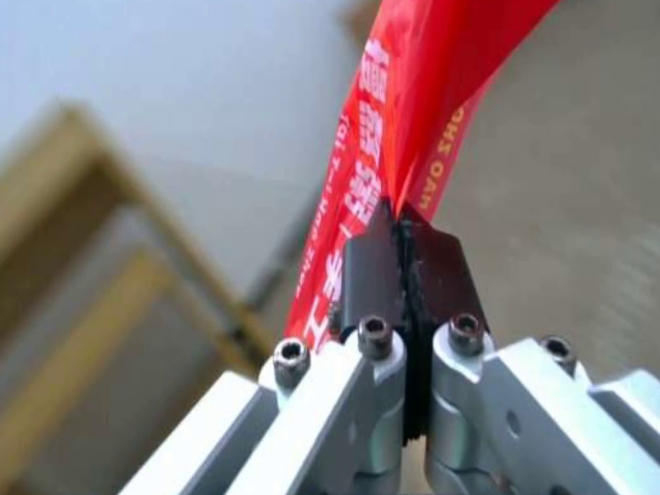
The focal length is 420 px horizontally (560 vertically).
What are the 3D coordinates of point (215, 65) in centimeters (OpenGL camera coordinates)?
(-44.9, 54.0, -165.1)

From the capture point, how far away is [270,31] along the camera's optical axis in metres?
1.756

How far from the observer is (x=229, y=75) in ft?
5.498

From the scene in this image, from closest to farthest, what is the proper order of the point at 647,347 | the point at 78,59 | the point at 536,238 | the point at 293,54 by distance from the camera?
the point at 647,347 < the point at 536,238 < the point at 78,59 < the point at 293,54

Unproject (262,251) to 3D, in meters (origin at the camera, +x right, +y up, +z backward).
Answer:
(-0.275, -0.010, -1.739)

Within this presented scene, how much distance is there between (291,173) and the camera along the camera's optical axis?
1806 millimetres

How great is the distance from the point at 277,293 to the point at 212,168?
1.474 feet

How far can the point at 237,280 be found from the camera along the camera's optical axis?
5.499ft

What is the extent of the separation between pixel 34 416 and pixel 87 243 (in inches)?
19.89

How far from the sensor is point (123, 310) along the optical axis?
1137 millimetres

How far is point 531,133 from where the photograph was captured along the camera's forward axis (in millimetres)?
1030

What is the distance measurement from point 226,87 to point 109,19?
42.6cm

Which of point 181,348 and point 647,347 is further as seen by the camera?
point 181,348

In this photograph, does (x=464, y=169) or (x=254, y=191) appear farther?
(x=254, y=191)

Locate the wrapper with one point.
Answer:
(423, 82)

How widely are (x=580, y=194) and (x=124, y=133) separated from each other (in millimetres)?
1433

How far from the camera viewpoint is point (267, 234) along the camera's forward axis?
1753mm

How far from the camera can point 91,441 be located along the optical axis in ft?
4.930
